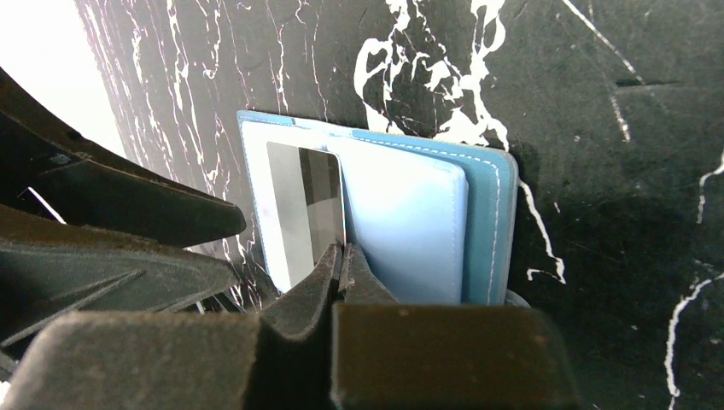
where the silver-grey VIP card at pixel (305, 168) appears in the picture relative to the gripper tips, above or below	Above.
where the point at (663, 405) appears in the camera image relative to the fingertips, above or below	Below.
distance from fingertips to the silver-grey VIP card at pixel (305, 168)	3.8 cm.
